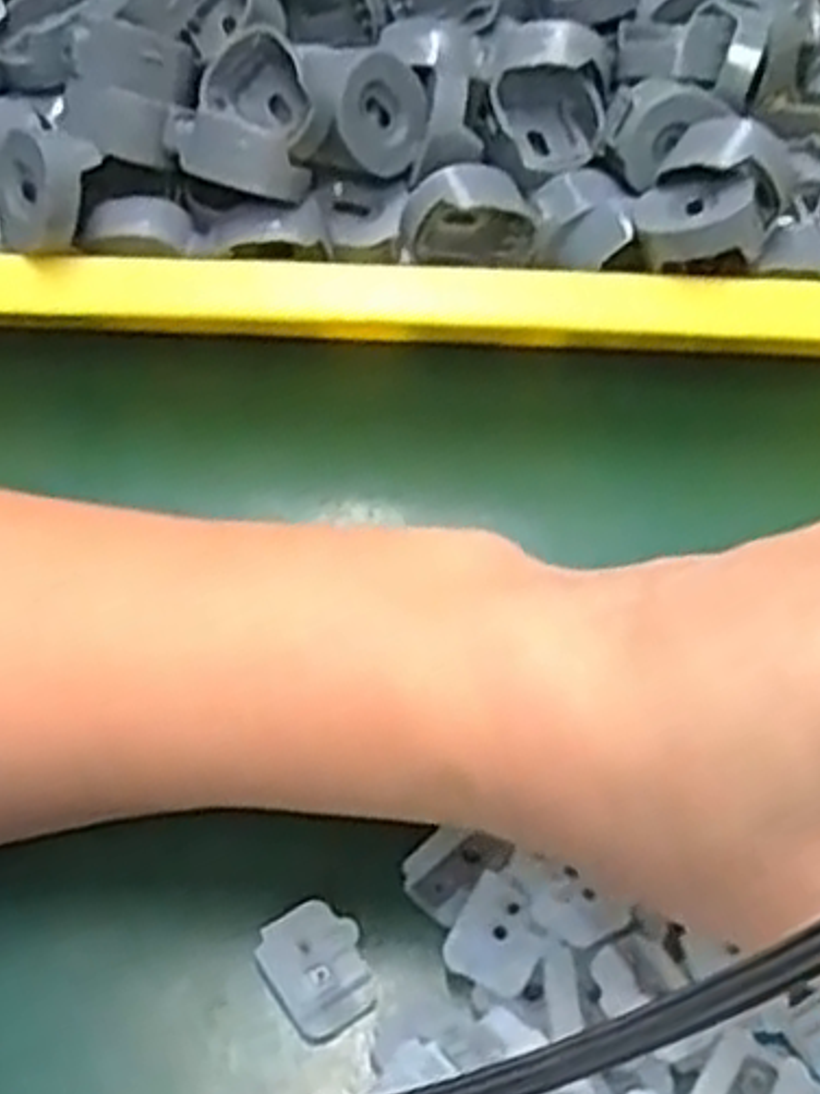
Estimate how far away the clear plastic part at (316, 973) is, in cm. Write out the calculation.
Endpoints: (283, 915), (357, 1024)
Actual size ≈ 2.3 cm
Apparent size = √((357 - 283)² + (1024 - 915)²) = 132 px
Focal length ≈ 1400 px
Distance from the camera = focal length × actual size / apparent size = 1400 × 2.3 / 132 = 24.4 cm
